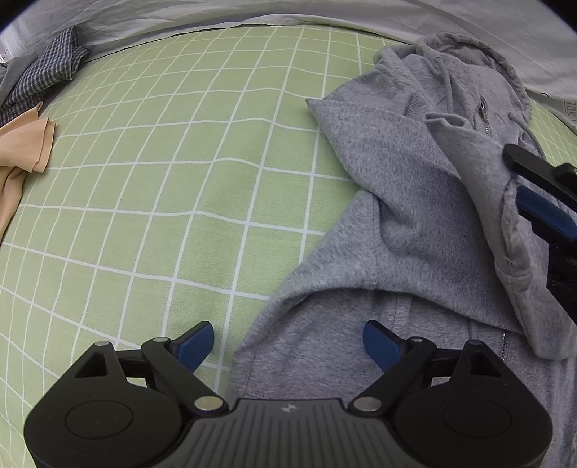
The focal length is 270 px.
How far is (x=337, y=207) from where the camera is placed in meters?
0.18

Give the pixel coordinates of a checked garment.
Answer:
(47, 75)

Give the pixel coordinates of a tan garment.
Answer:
(21, 143)

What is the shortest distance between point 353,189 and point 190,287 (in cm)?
13.0

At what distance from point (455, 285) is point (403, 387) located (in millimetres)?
106

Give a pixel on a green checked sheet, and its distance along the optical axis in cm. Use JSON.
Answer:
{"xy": [173, 187], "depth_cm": 18.5}

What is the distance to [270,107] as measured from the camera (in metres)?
0.21

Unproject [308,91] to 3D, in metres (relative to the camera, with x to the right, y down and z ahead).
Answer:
(0.020, -0.163, 0.218)

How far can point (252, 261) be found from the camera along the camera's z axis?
0.549 ft

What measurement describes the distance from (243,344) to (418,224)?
12.4cm

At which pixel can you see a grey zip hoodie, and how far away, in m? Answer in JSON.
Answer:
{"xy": [407, 201], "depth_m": 0.153}

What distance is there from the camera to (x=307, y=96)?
0.22 m

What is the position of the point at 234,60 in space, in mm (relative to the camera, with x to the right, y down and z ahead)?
(-61, -231, 240)

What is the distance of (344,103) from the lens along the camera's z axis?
0.18 meters

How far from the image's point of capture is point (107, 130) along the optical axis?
0.691 ft

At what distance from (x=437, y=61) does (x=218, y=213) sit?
10.33 inches

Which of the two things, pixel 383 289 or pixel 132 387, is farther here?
pixel 383 289

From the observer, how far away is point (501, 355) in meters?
0.14

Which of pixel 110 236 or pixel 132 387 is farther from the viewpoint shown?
pixel 110 236

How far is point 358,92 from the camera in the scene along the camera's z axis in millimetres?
201

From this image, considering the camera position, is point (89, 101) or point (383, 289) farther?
point (89, 101)
